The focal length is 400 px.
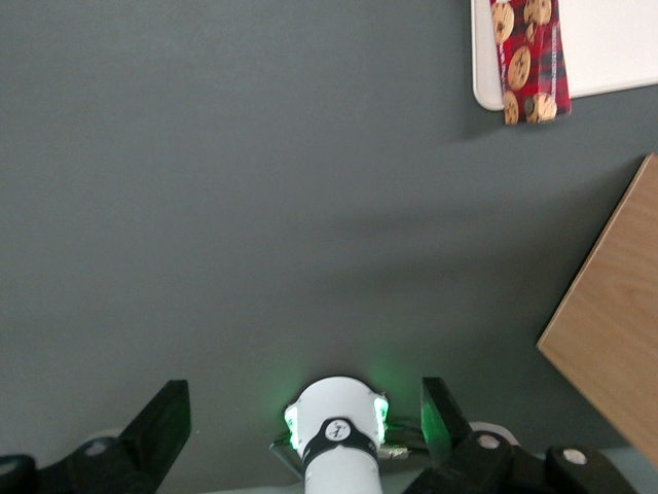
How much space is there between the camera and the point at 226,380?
0.708 metres

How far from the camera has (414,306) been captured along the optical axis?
671 mm

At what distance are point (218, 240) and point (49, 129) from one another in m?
0.264

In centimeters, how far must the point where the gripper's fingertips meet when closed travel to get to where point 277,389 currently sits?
59.9

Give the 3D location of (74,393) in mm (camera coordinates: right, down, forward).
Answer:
(-456, 250, 702)

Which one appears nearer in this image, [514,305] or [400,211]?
[400,211]

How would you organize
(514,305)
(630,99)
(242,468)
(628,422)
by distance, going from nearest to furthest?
(628,422) < (630,99) < (514,305) < (242,468)

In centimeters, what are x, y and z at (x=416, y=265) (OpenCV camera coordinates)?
(13.7, 2.0, 64.1)

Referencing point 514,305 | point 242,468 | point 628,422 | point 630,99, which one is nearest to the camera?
point 628,422

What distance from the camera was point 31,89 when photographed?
51.4cm

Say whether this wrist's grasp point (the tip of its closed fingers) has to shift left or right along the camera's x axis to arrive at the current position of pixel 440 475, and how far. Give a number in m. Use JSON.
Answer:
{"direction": "right", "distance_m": 0.035}

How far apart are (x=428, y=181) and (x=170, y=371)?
0.538 meters

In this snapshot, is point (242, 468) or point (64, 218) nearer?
point (64, 218)

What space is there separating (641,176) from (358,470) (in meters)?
0.598

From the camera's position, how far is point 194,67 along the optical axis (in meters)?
0.514

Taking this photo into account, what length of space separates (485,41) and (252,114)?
0.325 meters

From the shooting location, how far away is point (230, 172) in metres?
0.569

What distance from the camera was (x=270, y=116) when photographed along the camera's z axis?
1.781ft

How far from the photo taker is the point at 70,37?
494 millimetres

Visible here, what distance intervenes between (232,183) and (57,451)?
629 mm

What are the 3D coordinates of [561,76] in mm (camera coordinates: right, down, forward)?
(280, -214, 482)

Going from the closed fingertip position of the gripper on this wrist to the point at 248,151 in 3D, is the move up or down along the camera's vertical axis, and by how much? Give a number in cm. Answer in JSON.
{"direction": "up", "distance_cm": 19.3}

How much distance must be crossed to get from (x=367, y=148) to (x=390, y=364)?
383 millimetres

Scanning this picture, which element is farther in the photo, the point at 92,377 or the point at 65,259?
the point at 92,377

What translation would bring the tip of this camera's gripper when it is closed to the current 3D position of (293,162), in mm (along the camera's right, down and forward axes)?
(-42, -181, 405)

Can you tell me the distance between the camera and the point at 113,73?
511 mm

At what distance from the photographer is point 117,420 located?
730mm
